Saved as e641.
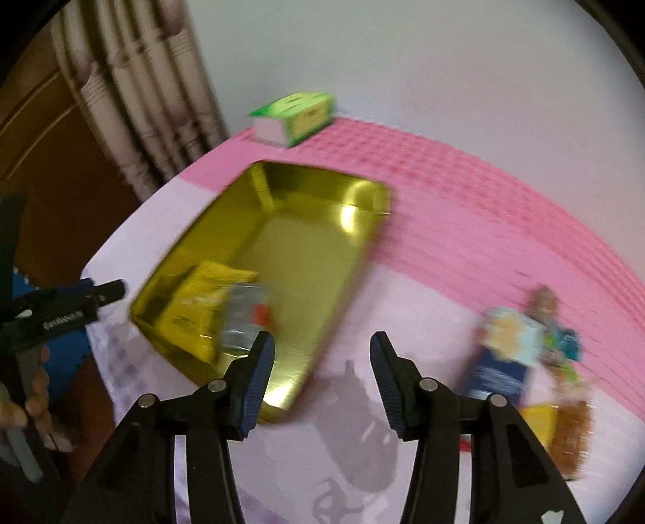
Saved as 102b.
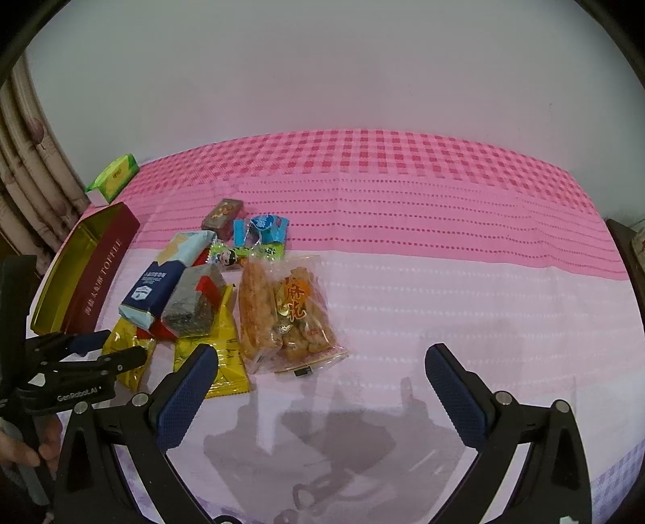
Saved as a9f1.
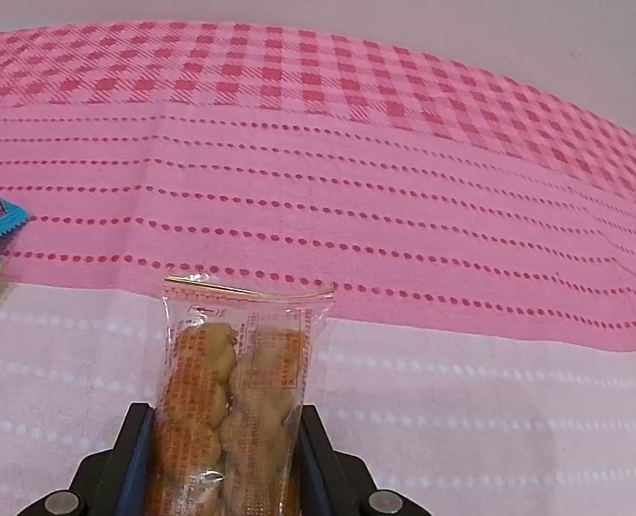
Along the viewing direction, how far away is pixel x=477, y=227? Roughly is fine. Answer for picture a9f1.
20 centimetres
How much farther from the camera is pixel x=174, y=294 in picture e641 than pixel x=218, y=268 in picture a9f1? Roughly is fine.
7 centimetres
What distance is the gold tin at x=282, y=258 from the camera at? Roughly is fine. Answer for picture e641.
25 centimetres
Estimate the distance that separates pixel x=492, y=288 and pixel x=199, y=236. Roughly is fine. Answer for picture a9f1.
12 centimetres
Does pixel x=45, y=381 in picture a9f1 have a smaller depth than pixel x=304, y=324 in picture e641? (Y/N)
Y
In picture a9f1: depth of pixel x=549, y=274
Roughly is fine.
19 centimetres
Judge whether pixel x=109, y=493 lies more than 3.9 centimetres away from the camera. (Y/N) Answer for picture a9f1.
Y
